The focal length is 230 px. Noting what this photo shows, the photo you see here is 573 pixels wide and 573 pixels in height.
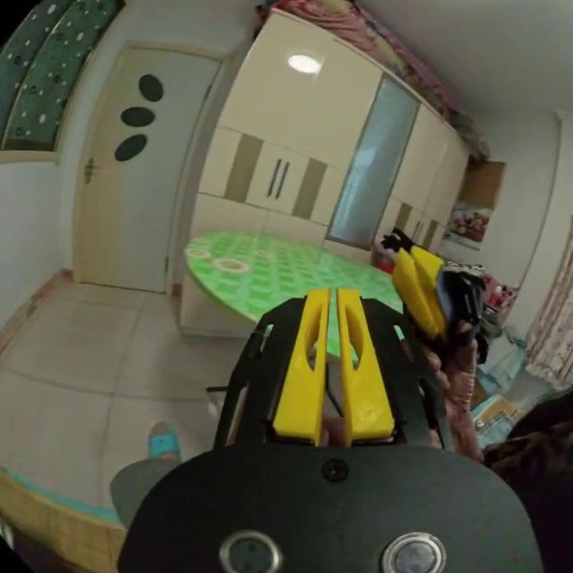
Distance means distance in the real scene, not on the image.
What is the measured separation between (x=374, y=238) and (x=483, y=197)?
5.920 ft

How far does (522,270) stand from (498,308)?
53.1 cm

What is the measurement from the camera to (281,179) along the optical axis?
5.358 ft

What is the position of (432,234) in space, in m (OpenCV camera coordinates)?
(1.730, -0.653, 2.362)

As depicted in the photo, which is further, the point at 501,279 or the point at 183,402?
the point at 501,279

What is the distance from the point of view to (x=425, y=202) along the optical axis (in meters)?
2.14

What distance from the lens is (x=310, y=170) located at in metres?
1.67

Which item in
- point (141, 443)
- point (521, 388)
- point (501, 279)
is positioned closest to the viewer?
point (141, 443)

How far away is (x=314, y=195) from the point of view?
5.770ft

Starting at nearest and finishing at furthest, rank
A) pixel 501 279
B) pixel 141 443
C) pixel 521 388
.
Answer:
pixel 141 443
pixel 521 388
pixel 501 279

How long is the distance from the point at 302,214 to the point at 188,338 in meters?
1.40

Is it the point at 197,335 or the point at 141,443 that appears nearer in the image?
the point at 141,443

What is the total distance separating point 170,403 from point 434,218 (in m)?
3.08

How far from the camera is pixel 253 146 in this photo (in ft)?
4.84

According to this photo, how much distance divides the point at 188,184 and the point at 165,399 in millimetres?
1809

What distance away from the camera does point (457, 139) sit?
1.94 metres

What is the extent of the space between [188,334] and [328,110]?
216.0cm

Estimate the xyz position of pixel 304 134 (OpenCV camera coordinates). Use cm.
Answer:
(9.8, -114.9, 153.7)

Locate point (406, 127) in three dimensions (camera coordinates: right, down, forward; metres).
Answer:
(1.087, -1.565, 1.716)

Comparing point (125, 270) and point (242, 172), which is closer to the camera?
point (242, 172)

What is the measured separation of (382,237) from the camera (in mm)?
2122

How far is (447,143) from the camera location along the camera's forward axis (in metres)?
1.92

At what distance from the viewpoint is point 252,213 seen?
1667 millimetres
